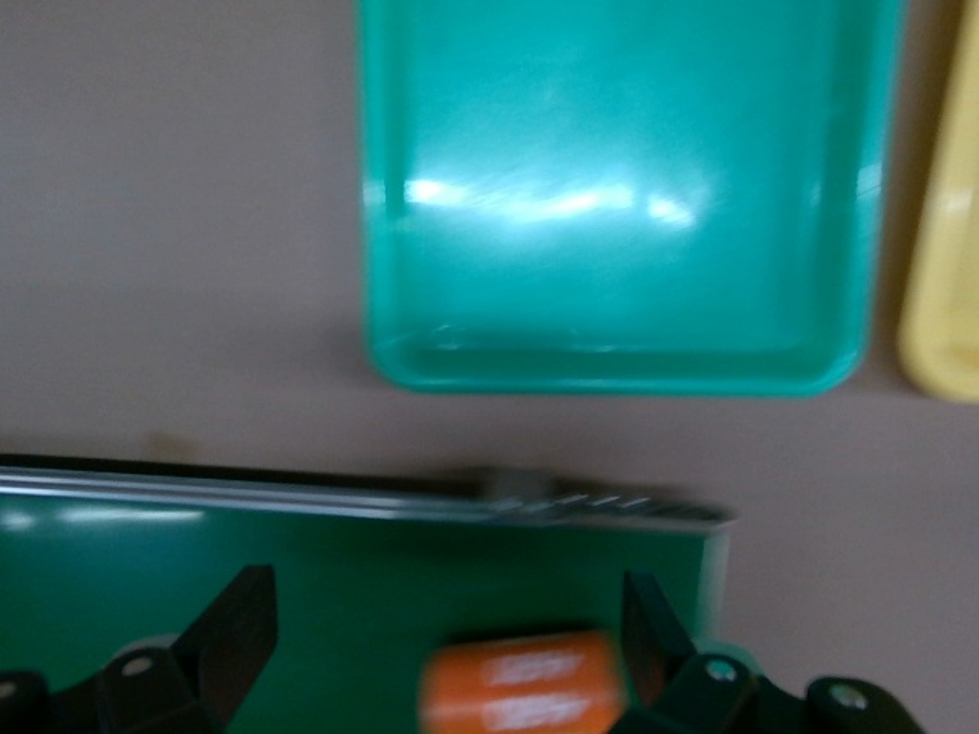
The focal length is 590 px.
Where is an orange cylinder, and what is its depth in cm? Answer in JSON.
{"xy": [556, 684], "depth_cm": 26.9}
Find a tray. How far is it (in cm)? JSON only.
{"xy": [623, 191], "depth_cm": 31.0}
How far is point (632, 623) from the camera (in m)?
0.136
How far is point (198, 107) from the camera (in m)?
0.312
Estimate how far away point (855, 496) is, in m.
0.334
